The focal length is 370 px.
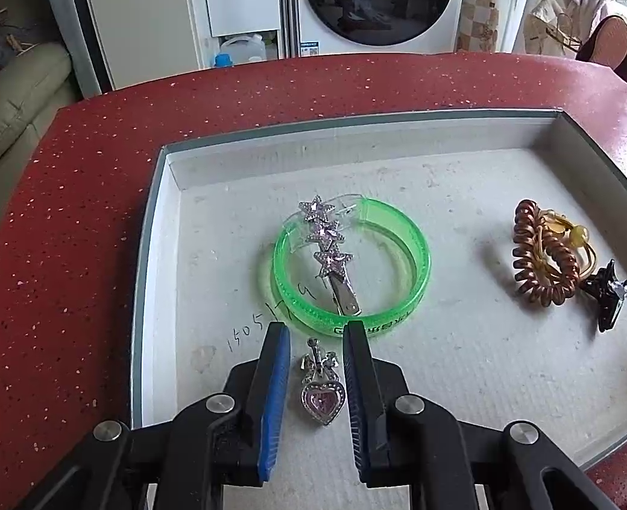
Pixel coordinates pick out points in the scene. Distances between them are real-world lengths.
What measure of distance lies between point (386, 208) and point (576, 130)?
173 millimetres

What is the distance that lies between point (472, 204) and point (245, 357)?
0.155 metres

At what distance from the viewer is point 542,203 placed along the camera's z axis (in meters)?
0.211

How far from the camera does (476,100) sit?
29.4 centimetres

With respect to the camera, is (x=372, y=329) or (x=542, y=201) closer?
(x=372, y=329)

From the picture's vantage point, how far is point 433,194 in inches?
8.44

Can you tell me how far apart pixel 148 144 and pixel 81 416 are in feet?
0.675

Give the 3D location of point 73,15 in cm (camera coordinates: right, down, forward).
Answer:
(-60.6, -58.8, 64.2)

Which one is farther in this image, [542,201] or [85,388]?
[542,201]

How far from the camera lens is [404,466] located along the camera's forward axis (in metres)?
0.067

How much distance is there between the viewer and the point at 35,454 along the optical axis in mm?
126

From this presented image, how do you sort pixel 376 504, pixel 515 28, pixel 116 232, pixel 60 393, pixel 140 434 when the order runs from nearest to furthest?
pixel 140 434 → pixel 376 504 → pixel 60 393 → pixel 116 232 → pixel 515 28

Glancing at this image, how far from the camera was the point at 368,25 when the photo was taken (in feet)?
3.435

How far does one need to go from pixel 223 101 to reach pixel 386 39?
1.048 meters

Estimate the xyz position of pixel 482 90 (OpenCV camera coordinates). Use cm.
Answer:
(16.2, -15.6, 30.5)

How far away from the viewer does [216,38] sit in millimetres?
1069

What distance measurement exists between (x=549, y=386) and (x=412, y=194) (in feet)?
0.435

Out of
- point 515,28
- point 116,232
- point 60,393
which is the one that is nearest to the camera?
point 60,393

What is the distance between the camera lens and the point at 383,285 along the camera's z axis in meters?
0.177

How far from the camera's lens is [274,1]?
0.983m

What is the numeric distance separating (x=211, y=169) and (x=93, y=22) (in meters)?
0.847

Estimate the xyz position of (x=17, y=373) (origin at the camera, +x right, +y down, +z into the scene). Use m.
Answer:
(-0.165, 0.068, 0.152)
